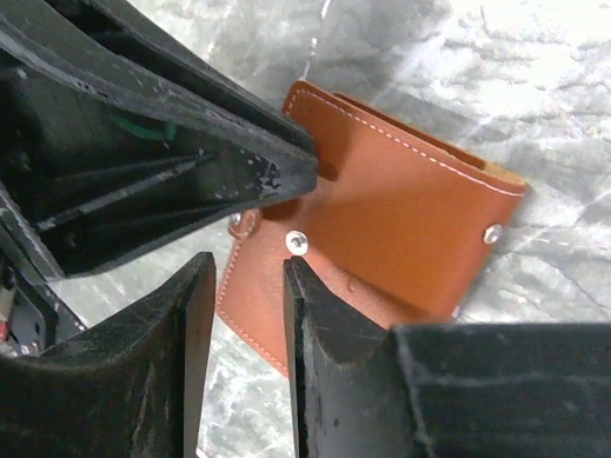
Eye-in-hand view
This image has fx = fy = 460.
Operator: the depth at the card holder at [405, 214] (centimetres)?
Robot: 13.9 centimetres.
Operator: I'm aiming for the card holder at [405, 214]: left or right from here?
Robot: Right.
